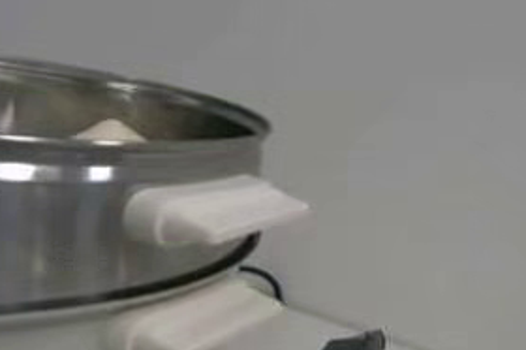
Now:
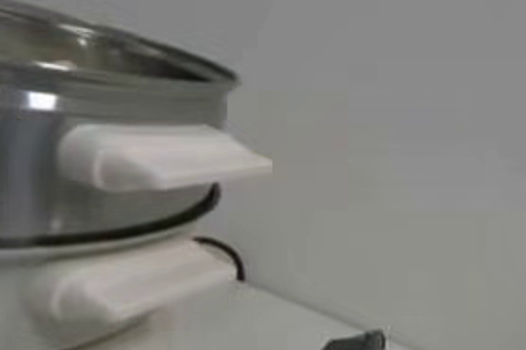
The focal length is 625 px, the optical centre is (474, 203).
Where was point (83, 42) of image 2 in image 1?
[127, 97]
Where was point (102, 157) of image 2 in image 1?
[162, 219]
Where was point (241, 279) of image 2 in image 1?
[282, 303]
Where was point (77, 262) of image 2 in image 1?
[143, 310]
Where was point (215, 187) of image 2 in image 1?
[258, 231]
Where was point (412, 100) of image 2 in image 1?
[433, 122]
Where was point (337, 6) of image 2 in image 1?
[356, 37]
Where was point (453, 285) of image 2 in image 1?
[485, 297]
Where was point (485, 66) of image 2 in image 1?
[501, 85]
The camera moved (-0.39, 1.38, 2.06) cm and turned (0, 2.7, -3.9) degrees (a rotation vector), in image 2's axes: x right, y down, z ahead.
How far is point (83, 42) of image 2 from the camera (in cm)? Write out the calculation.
In image 1: (127, 97)
Lens distortion: small
With the camera's turn undone = (127, 97) rotated by (0, -2.7, 3.9) degrees = (96, 69)
Parallax in y = 69 − 42 = 27 px
Pixels from centre = 69 − 203 = -134 px
Depth = (focal length × move down − pixels from centre × move ahead) / parallax = (625 × 1.38 − (-134) × 2.06) / 27 = (862.5 − (-276.04)) / 27 = 1138.54 / 27 = 42.2 cm
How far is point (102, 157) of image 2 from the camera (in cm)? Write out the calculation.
In image 1: (162, 219)
Lens distortion: small
With the camera's turn undone = (162, 219) rotated by (0, -2.7, 3.9) degrees = (124, 197)
Parallax in y = 197 − 157 = 40 px
Pixels from centre = 197 − 203 = -6 px
Depth = (focal length × move down − pixels from centre × move ahead) / parallax = (625 × 1.38 − (-6) × 2.06) / 40 = (862.5 − (-12.36)) / 40 = 874.86 / 40 = 21.9 cm
